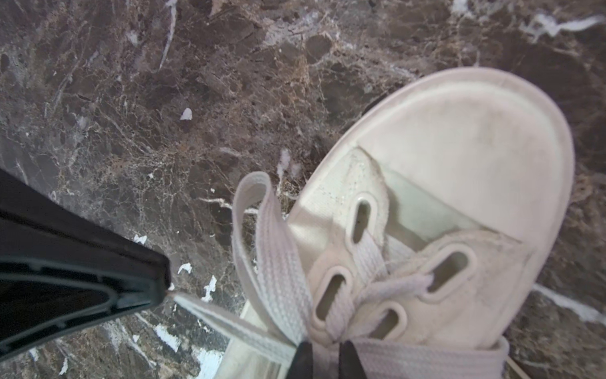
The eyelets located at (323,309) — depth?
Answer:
approx. 0.101 meters
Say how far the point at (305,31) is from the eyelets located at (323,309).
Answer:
approx. 0.151 meters
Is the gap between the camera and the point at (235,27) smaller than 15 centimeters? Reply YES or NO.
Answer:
NO
